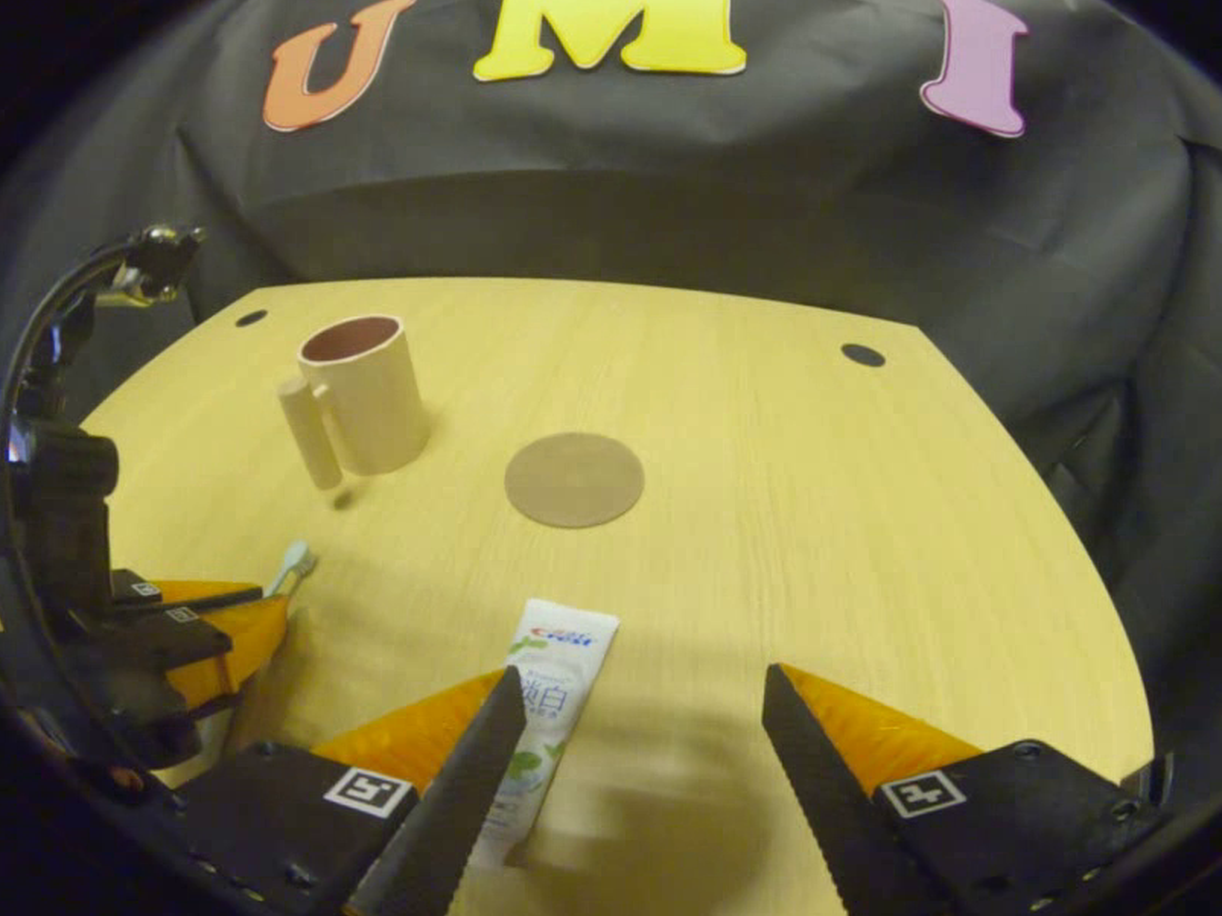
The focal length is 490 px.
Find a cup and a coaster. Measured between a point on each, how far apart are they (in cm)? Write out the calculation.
Cup: at (355, 361), depth ≈ 26.1 cm
Coaster: at (571, 478), depth ≈ 33.0 cm
Offset in the image plane ≈ 15.6 cm
Depth offset = 33.0 - 26.1 = 6.9 cm
Straight-line distance = √(offset in the image plane² + depth offset²) = √(15.6² + 6.9²) = 17.1 cm
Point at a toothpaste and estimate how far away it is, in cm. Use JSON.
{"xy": [565, 635], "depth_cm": 23.6}
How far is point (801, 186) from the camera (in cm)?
49.3
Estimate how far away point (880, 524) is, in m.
0.32
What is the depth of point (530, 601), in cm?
25.0
